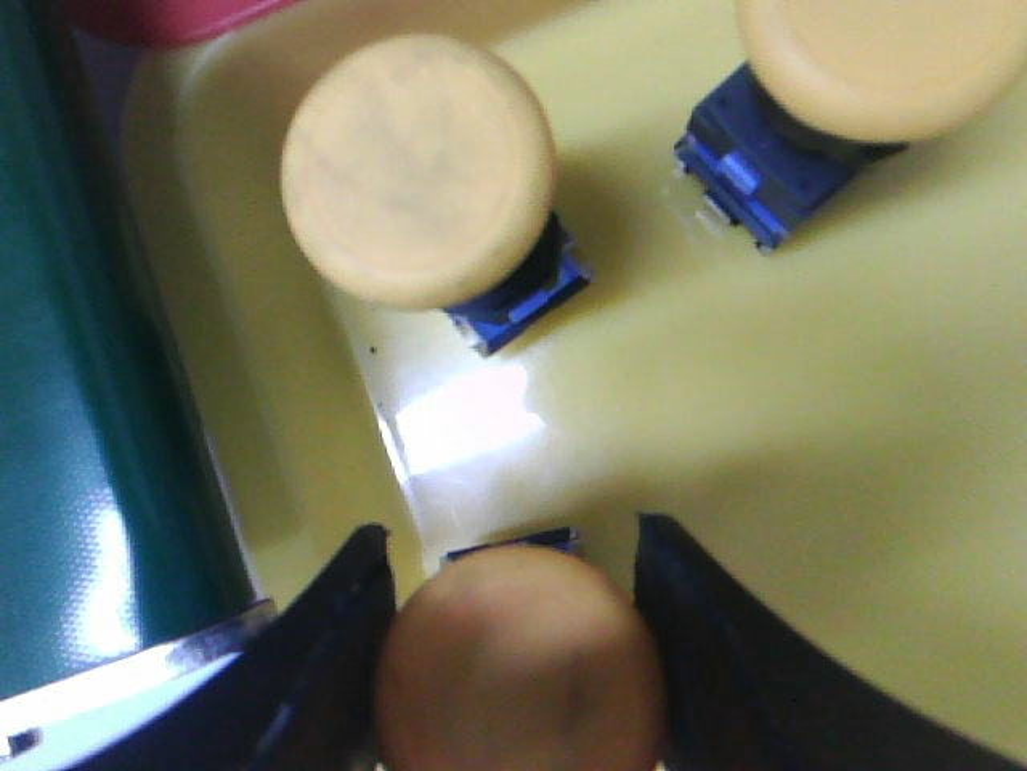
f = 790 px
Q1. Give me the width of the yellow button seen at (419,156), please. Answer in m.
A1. about 0.038 meters

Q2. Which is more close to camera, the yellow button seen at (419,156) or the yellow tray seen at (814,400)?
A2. the yellow button

